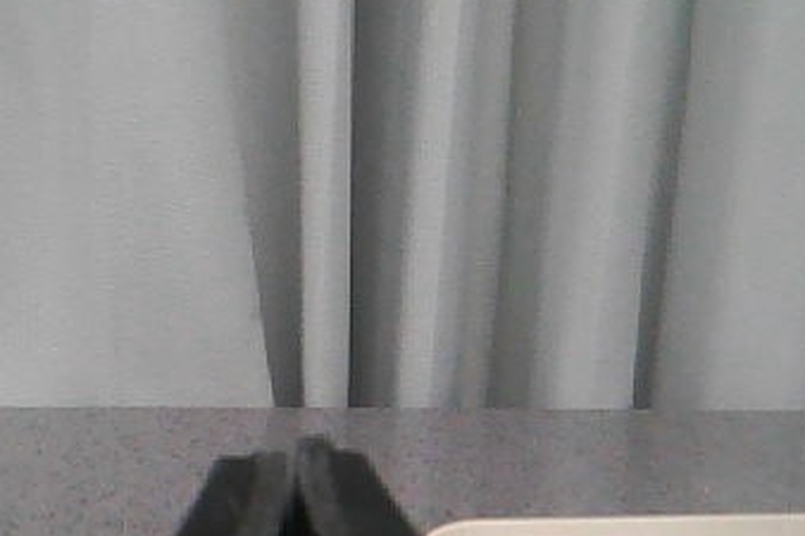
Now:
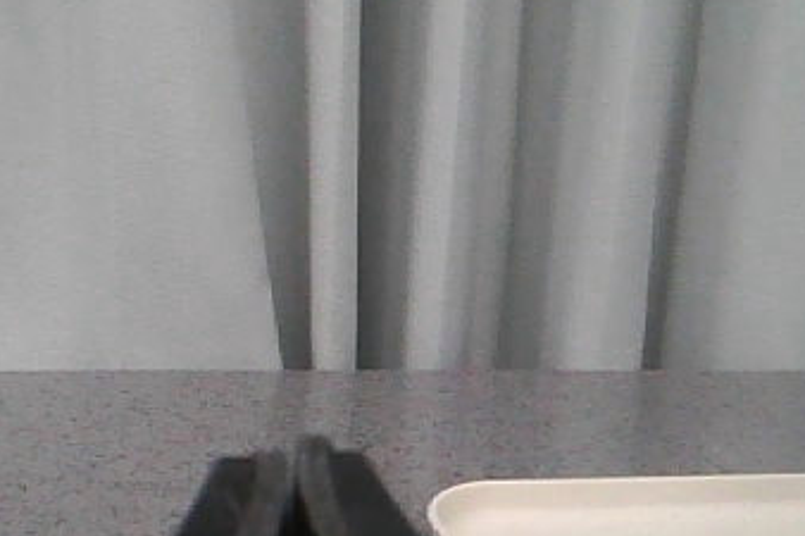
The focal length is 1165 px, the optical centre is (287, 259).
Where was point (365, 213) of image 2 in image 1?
[357, 249]
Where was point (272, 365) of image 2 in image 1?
[264, 403]
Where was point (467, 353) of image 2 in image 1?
[459, 390]
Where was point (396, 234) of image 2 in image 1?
[388, 271]
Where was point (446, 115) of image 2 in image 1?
[438, 153]
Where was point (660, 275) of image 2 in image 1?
[651, 313]
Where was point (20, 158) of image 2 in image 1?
[13, 193]
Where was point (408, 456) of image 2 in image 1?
[399, 493]
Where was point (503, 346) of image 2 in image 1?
[494, 383]
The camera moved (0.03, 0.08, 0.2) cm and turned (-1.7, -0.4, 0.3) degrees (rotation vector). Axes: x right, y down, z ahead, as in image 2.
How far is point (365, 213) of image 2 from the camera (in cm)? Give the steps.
Same point in image 1: (357, 249)
Lens distortion: small
Without the rotation = (357, 249) rotated by (1.7, 0.4, -0.3) degrees = (365, 214)
Shift in y = 214 − 213 = 1 px, too small to triangulate
Estimated depth ≈ 67.6 cm
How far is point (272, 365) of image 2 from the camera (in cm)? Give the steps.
Same point in image 1: (264, 403)
Lens distortion: small
Without the rotation = (264, 403) rotated by (1.7, 0.4, -0.3) degrees = (273, 368)
Shift in y = 368 − 365 = 3 px, too small to triangulate
Estimated depth ≈ 66.3 cm
